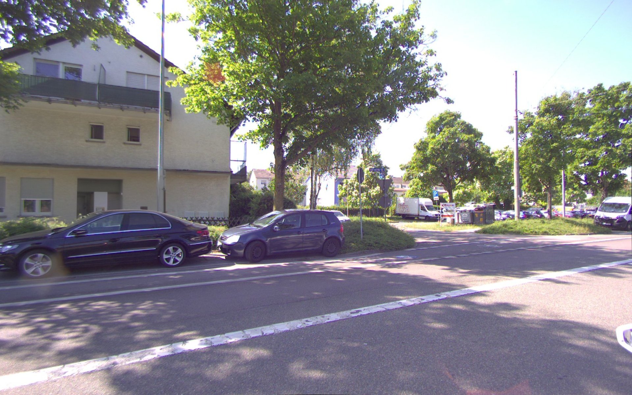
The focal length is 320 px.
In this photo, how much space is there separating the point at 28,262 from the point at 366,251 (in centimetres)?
921

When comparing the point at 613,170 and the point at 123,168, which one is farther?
the point at 613,170

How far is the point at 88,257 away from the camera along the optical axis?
7609mm

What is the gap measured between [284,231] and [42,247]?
5.73 meters

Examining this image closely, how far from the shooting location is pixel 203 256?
31.8 feet

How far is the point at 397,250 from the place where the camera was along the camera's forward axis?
1134 centimetres

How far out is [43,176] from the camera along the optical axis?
15.4 meters

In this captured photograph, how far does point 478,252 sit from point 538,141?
19.0 metres

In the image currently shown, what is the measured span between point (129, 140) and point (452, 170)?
2750 cm

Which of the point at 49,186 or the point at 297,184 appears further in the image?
the point at 297,184

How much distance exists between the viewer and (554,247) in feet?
37.7

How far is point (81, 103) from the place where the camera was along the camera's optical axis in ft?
49.0

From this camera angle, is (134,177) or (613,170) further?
(613,170)

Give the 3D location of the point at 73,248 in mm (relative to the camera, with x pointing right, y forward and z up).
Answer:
(-5538, 7317, -1046)

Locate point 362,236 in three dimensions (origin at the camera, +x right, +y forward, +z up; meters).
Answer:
(1.66, 12.22, -1.34)

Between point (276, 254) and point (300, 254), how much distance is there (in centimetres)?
76

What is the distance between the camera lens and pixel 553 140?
2178 centimetres

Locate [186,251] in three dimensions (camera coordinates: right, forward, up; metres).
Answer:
(-3.52, 8.67, -1.33)

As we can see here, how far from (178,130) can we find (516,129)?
23870 millimetres

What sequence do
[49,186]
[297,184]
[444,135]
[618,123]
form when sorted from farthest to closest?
[618,123], [444,135], [297,184], [49,186]

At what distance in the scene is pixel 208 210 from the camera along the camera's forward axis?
59.4 ft

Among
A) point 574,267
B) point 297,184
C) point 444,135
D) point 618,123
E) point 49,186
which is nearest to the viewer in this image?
point 574,267

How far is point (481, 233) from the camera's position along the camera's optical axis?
721 inches
